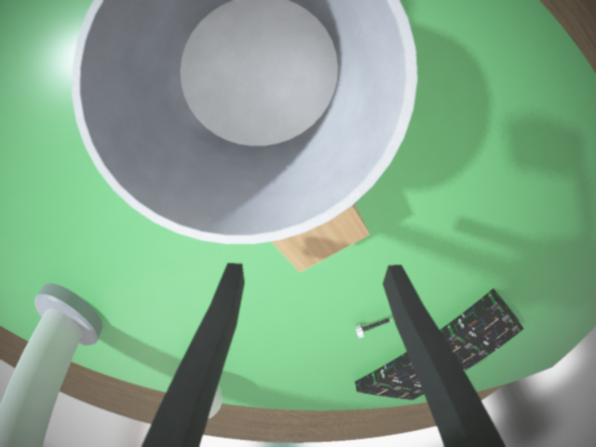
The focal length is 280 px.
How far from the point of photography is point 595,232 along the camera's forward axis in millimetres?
224

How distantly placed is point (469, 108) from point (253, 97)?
13.5 centimetres

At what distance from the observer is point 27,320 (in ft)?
0.831

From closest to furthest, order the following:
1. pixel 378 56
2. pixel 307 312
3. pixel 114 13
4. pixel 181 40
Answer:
pixel 114 13 < pixel 378 56 < pixel 181 40 < pixel 307 312

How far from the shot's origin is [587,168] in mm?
169

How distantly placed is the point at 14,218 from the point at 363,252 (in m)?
0.323

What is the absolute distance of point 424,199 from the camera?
0.595 ft

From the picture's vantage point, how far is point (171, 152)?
100 mm

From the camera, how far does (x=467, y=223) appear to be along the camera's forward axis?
196 mm

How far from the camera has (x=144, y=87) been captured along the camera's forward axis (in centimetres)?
8.8

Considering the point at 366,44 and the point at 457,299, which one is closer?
the point at 366,44

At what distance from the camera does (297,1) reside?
10.2cm

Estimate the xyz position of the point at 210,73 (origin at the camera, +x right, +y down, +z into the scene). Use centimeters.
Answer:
(-4.6, -7.9, 12.5)

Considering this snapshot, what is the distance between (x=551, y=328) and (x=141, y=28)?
0.700 m

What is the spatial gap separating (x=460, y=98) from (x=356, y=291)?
0.171m

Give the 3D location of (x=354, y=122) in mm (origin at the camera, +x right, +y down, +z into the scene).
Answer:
(20, -37, 95)

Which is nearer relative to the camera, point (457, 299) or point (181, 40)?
point (181, 40)

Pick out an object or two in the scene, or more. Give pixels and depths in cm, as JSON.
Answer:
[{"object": "book", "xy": [464, 339], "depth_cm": 27.2}, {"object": "bolt", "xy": [370, 326], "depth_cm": 24.7}, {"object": "mug", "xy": [243, 108], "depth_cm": 13.8}]
